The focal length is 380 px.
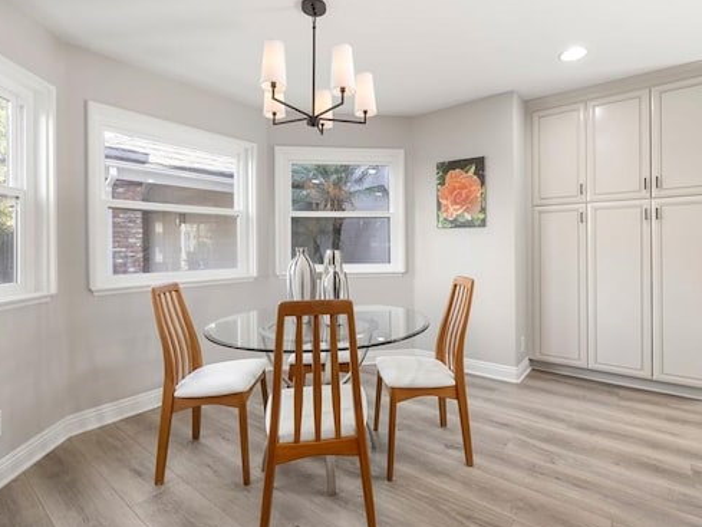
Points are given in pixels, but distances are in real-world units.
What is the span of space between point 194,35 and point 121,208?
1.26m

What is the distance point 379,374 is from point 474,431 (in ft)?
2.47

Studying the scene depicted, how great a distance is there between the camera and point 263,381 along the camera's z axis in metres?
2.41

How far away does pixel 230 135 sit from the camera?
3323 mm

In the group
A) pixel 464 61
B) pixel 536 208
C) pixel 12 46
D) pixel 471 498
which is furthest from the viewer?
pixel 536 208

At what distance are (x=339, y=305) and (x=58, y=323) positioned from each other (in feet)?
6.50

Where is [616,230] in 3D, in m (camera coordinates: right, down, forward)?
(2.12, -0.26, 2.86)

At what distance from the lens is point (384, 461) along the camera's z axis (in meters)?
2.03

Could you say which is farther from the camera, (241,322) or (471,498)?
(241,322)

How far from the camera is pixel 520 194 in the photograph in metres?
3.15

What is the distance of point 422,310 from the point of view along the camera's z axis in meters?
3.66

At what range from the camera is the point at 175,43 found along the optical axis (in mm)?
2420

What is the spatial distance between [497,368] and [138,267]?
9.53 feet

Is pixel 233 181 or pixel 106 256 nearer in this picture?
pixel 106 256

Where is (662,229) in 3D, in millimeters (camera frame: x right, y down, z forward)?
(2331, -257, 2659)

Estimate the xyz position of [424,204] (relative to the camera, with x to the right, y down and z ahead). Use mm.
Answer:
(721, -569, 3618)

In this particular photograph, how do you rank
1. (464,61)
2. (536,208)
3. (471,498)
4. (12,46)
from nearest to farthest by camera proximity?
1. (471,498)
2. (12,46)
3. (464,61)
4. (536,208)

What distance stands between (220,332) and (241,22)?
67.4 inches

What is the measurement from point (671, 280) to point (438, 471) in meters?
2.25

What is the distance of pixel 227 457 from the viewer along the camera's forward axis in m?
2.17

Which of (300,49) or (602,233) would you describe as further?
(602,233)

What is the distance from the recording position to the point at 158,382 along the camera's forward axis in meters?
2.92

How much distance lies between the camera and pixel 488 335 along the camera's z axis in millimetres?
3230
